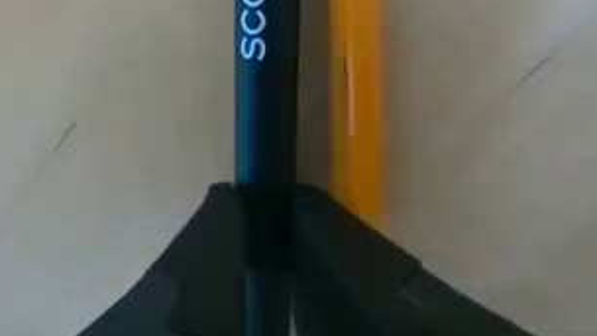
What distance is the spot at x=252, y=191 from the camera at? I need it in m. The depth is 0.098 m.
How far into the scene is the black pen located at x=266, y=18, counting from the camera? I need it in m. 0.090 m, roughly.
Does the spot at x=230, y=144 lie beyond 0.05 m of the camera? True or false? true
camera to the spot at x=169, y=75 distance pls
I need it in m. About 0.102 m from the camera.
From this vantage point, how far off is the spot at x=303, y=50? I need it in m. The depth is 0.098 m.
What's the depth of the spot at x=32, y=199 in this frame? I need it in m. That's 0.110 m.
